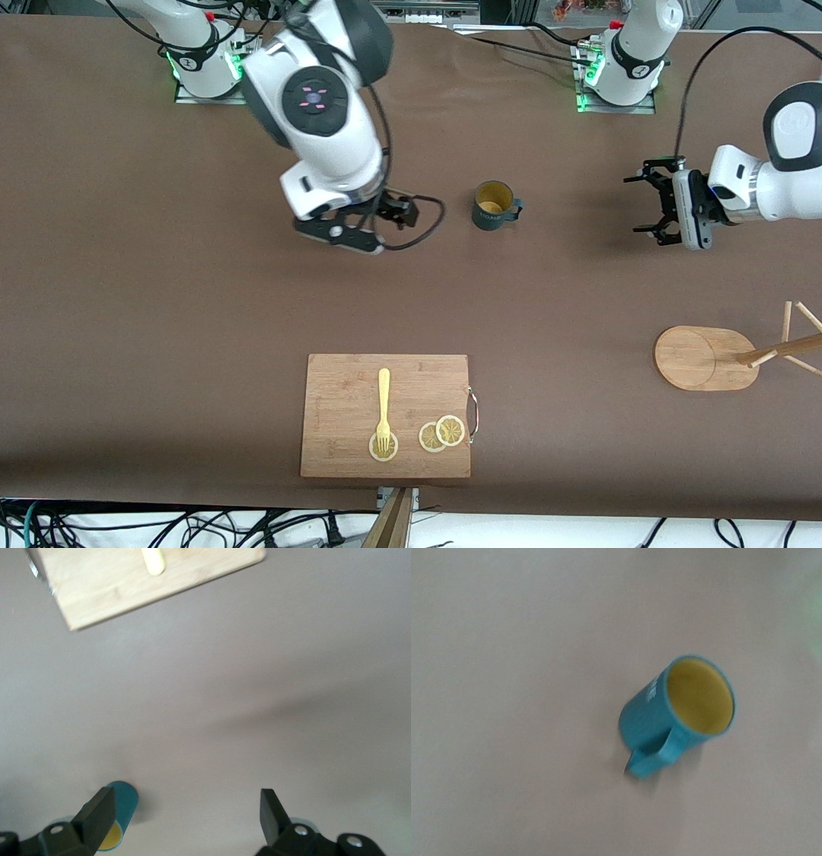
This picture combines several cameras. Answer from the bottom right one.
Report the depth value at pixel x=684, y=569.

Around 597 millimetres.

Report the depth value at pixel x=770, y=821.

Around 490 millimetres.

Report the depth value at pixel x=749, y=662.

Around 586 millimetres.

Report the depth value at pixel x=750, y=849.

Around 462 millimetres.

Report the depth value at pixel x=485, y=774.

Around 367 millimetres.

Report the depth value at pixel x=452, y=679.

Around 388 millimetres.

